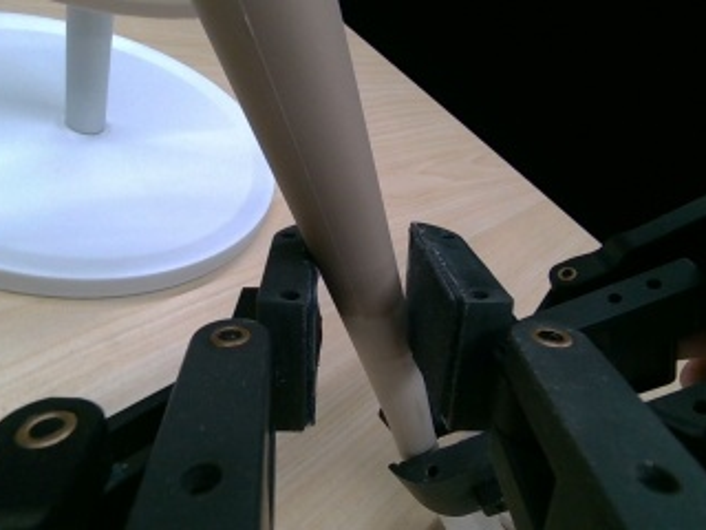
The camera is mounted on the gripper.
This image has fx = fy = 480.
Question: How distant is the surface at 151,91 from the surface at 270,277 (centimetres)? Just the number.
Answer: 25.1

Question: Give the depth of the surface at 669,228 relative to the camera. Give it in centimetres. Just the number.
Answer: 14.0

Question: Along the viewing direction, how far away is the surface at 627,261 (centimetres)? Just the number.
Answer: 14.3

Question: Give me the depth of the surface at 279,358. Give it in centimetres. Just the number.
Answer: 8.1

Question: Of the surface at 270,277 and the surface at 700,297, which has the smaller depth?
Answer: surface at 270,277

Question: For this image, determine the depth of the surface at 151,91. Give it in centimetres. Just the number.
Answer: 28.7

